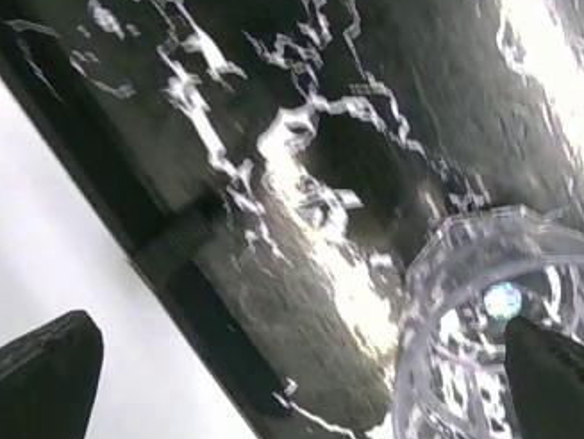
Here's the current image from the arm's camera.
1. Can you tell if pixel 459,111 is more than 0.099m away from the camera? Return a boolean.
True
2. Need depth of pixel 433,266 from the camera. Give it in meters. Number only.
0.248
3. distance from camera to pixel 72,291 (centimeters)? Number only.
22.5
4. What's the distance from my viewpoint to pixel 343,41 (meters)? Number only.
0.240
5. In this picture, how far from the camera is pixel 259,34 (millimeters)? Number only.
243
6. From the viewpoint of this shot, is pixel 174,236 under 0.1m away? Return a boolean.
False
